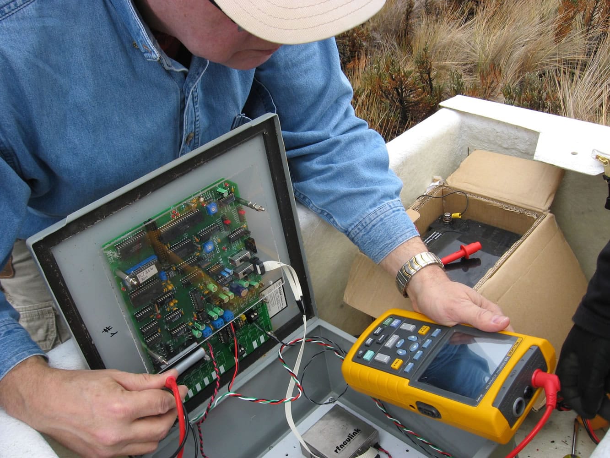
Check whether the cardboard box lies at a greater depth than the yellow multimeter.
Yes

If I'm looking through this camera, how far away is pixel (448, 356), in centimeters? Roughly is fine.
94 cm.

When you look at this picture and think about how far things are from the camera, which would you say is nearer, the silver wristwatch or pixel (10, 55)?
Pixel (10, 55) is closer to the camera.

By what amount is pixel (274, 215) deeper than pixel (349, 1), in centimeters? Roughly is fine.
Something like 20 cm.

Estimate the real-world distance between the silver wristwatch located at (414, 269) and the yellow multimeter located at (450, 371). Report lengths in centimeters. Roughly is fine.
Straight line: 16 cm.

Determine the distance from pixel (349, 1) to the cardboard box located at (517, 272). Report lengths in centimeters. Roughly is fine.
~45 cm

